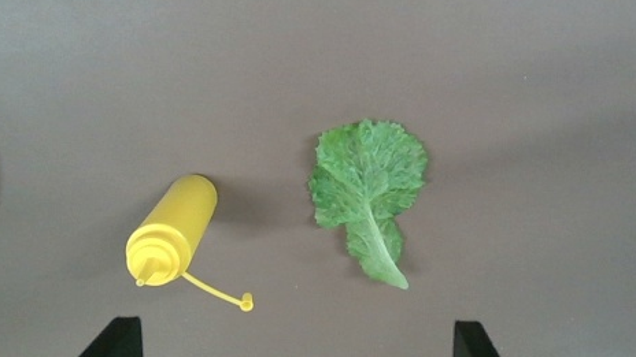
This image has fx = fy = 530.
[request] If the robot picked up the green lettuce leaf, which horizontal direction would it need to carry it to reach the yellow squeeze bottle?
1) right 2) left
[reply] 2)
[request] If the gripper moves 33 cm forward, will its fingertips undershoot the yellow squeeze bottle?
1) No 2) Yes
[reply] 1)
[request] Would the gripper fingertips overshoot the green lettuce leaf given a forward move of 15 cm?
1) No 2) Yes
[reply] 1)
